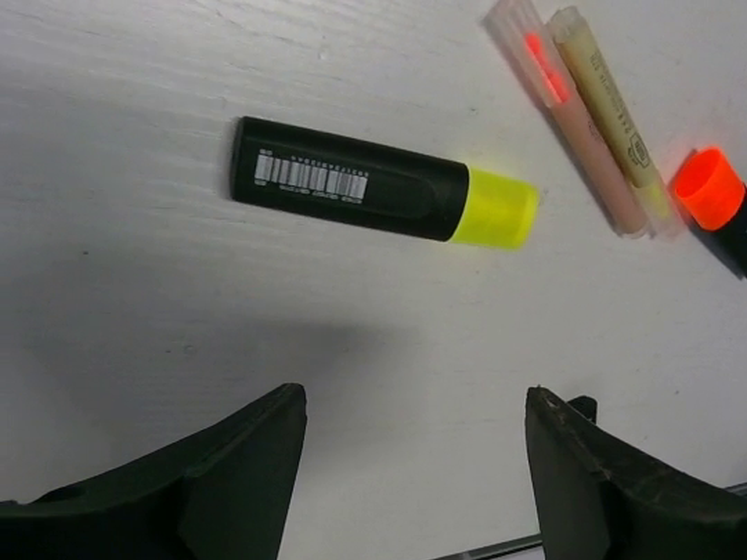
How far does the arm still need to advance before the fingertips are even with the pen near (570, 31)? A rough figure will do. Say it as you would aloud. One hundred fourteen millimetres.
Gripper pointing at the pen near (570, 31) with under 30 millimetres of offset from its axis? No.
